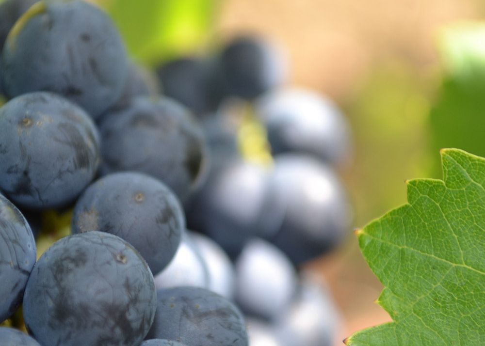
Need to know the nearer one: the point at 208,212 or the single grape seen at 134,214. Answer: single grape seen at 134,214
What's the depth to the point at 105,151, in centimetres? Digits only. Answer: 13.4
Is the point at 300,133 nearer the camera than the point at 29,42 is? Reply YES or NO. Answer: NO
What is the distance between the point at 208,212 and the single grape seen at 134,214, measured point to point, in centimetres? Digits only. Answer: 3.9
